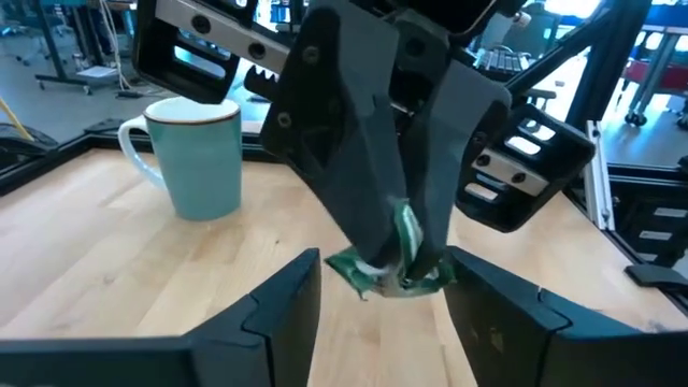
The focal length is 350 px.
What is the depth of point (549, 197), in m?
0.156
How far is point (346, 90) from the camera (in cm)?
9.7
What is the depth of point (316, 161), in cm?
10.8
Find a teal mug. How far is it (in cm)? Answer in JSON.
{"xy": [191, 129], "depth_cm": 33.4}
